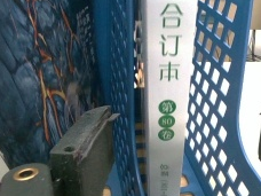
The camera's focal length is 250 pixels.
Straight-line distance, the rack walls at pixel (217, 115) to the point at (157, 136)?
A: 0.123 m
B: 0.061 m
A
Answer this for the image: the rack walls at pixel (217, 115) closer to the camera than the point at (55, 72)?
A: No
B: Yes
A
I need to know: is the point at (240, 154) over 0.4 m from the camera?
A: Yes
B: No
B
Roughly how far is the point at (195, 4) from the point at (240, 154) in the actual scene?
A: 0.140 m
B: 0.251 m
A
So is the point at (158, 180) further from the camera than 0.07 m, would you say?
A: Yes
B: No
A
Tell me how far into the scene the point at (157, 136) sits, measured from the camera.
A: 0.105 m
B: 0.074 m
A
